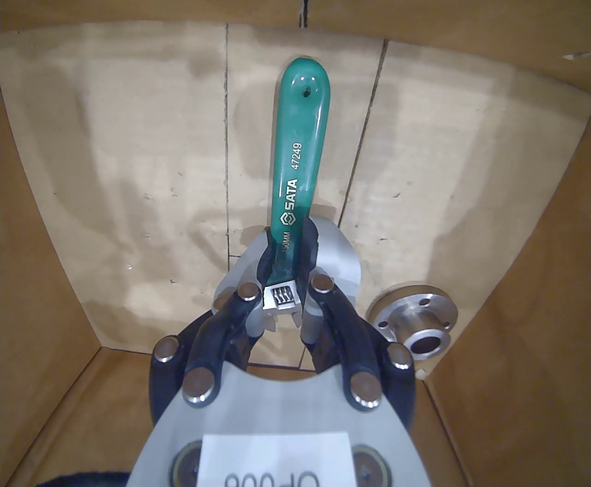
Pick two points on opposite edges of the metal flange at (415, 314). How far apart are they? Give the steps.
Actual size ≈ 4.8 cm
Edge pixels: (384, 291), (450, 341)
Apparent size = sqrt((450 - 384)^2 + (341 - 291)^2) = 83 px
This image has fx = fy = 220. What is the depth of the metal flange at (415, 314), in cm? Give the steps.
Distance from the camera = focal length * actual size / apparent size = 220 * 4.8 / 83 = 12.7 cm
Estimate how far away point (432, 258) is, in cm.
12.8
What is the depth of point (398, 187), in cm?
10.9
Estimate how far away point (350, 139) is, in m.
0.10
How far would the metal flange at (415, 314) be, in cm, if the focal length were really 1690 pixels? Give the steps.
Distance from the camera = focal length * actual size / apparent size = 1690 * 4.8 / 83 = 97.7 cm
